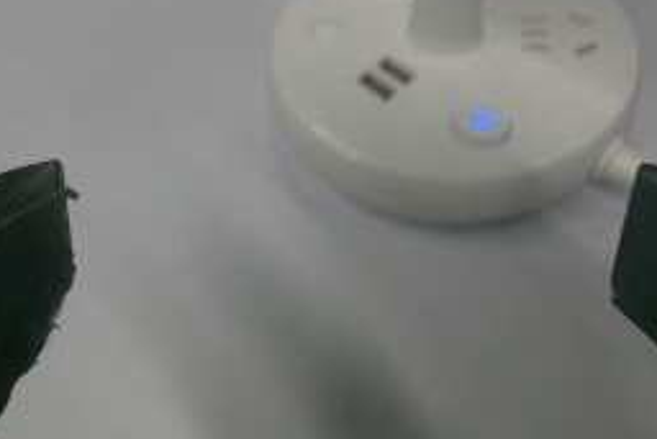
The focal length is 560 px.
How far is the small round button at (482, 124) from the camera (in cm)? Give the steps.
Real size ≈ 1.5 cm
Endpoints: (452, 124), (509, 124)
Apparent size = 509 - 452 = 57 px
Distance from the camera = focal length * real size / apparent size = 560 * 1.5 / 57 = 14.7 cm
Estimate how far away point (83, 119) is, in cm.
22.2
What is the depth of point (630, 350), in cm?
14.5
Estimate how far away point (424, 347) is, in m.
0.153
